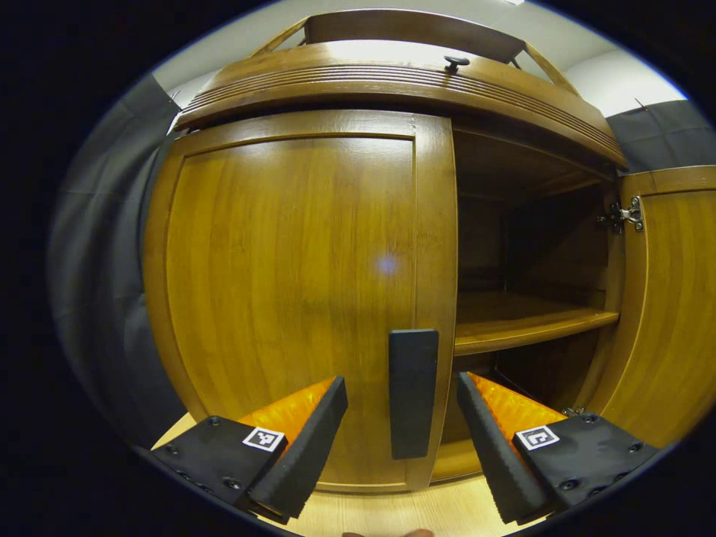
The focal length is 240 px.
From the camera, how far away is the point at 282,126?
0.521ft

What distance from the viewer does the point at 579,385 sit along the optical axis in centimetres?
21.4

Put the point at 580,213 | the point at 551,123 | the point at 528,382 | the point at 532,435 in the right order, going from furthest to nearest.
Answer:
the point at 528,382
the point at 580,213
the point at 551,123
the point at 532,435

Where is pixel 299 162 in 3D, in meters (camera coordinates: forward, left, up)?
(0.163, 0.048, 0.091)

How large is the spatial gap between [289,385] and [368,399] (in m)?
0.069

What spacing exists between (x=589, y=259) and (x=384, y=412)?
37.2 cm

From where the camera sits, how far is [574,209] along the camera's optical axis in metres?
0.259

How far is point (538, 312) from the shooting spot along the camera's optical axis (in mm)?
250

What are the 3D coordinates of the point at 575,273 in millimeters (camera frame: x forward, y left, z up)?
(268, -348, -7)

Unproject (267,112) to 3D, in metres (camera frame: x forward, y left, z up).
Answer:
(0.161, 0.091, 0.157)

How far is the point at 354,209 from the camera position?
0.548ft

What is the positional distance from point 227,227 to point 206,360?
134 mm

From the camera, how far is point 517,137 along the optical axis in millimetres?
165

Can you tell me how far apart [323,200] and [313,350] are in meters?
0.128

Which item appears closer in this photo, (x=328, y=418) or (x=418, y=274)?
(x=328, y=418)

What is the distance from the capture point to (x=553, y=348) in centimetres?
30.5

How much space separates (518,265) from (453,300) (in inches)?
15.25

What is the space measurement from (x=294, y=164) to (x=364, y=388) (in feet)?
0.686

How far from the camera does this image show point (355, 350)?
6.84 inches

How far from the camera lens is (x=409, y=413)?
171 mm

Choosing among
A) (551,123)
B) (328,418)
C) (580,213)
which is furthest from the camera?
(580,213)

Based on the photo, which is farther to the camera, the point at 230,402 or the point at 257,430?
the point at 230,402

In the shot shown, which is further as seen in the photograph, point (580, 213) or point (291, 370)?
point (580, 213)
